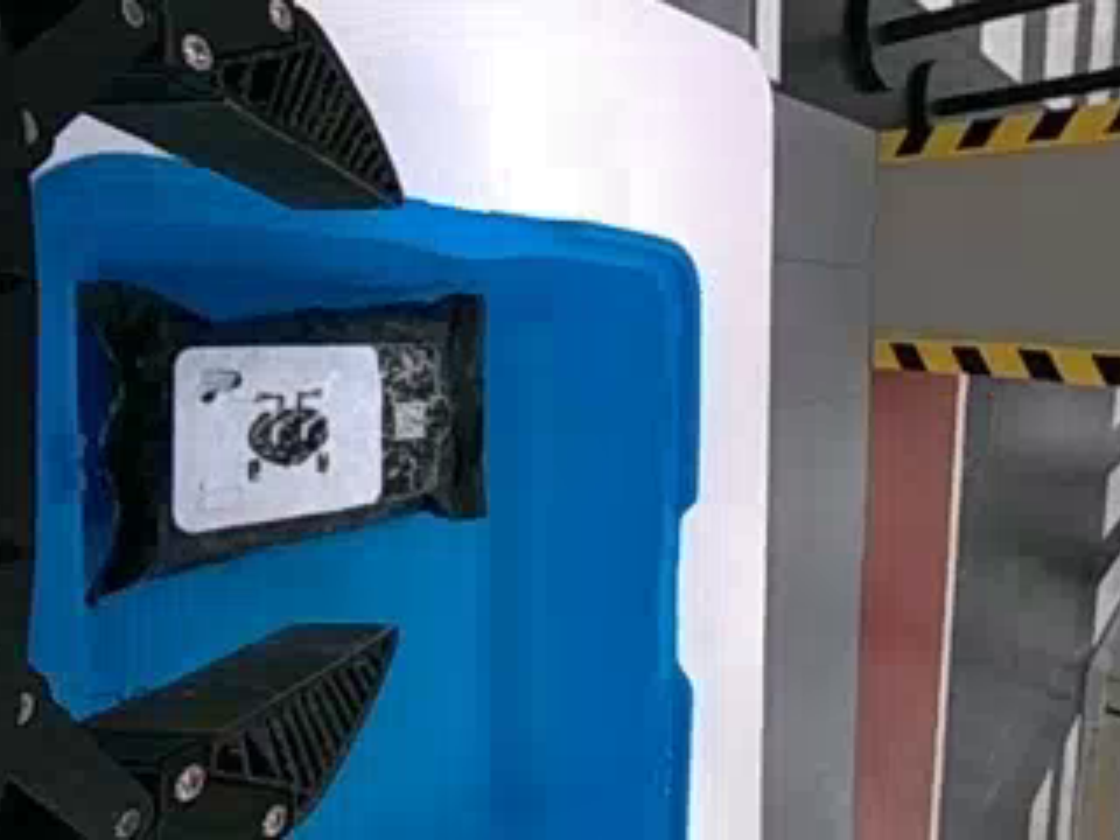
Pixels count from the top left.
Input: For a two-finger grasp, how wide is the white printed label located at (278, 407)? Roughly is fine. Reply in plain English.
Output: The true width of the white printed label located at (278, 407) is 6 centimetres.
